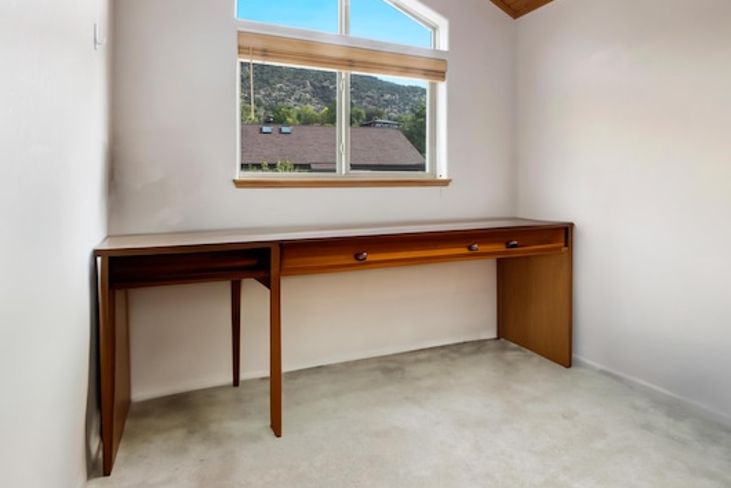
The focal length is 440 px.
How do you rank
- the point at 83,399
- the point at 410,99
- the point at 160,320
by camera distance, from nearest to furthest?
the point at 83,399
the point at 160,320
the point at 410,99

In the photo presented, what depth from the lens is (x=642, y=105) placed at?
218 centimetres

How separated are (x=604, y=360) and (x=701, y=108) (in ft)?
4.44

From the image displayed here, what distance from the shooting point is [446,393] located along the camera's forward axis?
2.21 meters

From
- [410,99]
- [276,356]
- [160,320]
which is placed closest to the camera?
[276,356]

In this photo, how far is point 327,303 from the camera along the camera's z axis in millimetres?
2533

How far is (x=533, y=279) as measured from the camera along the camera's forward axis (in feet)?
8.98

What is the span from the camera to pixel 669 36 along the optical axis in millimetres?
2047

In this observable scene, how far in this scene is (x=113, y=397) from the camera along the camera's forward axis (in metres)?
1.63

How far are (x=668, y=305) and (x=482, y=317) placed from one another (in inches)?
43.5

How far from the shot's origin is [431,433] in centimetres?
184

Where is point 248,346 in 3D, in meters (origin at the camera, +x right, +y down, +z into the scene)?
(-0.63, 0.55, 2.38)

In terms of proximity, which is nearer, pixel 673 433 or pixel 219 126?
pixel 673 433

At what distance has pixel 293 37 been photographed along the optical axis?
91.3 inches

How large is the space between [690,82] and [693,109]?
127 mm

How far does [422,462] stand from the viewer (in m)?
1.64

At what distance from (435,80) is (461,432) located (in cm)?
199

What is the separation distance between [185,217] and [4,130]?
1.37m

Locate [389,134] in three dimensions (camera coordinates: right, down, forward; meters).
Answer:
(0.15, -0.69, 2.74)

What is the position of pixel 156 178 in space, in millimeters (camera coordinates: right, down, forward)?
(-1001, -315, 2100)

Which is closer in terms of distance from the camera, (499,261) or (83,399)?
(83,399)

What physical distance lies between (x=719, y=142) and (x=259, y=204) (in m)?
2.13

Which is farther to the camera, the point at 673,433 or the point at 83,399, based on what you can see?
the point at 673,433
